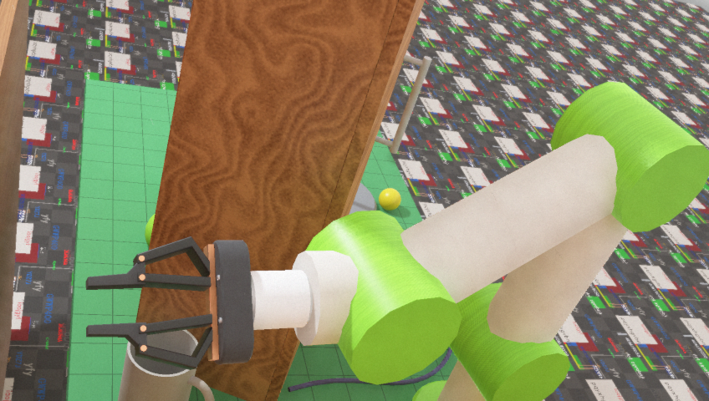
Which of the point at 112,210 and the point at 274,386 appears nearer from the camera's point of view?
the point at 274,386

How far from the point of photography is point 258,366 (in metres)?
0.929

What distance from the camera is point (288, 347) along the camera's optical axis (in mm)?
915

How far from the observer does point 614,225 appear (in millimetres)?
776

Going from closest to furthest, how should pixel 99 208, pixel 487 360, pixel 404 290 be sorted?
pixel 404 290
pixel 487 360
pixel 99 208

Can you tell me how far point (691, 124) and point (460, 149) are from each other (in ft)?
5.731

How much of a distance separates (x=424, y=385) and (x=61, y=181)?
1.652 meters

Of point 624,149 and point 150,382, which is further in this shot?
point 150,382

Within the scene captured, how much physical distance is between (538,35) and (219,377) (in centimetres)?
417.4

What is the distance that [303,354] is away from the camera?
1.055m

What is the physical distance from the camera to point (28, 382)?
1.736 m

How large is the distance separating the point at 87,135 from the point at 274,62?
2.332 feet

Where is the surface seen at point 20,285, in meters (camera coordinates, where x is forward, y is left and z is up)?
(1.958, 0.843, -0.214)

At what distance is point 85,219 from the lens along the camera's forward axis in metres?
1.150

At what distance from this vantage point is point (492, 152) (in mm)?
3293

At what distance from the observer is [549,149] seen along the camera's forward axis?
3481 millimetres

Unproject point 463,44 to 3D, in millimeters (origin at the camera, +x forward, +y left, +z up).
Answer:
(4234, -596, 852)

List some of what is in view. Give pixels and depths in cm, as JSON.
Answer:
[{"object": "ball", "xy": [390, 199], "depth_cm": 137.3}]
